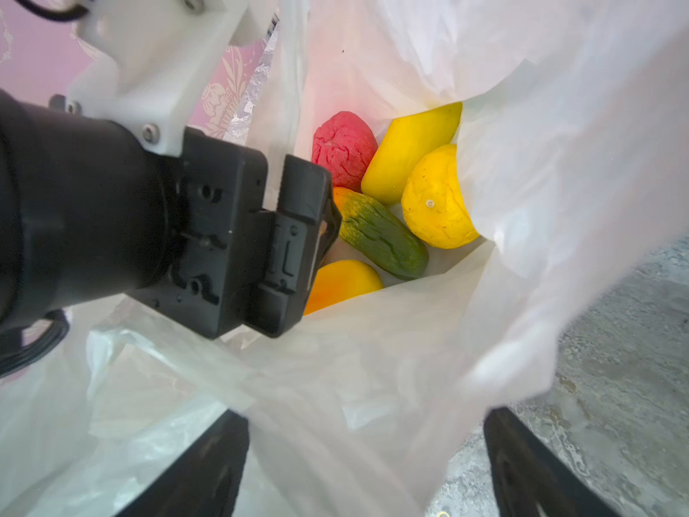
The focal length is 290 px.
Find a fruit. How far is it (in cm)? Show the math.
Location: (434, 210)
Edge pixels: (423, 157), (447, 248)
Size in the image = sqrt((447 - 423)^2 + (248 - 157)^2) = 94 px
Real size: about 6.3 cm
Depth = focal length * real size / size in the image = 290 * 6.3 / 94 = 19.4 cm
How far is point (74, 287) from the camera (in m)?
0.081
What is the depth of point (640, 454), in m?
0.157
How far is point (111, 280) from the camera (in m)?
0.090
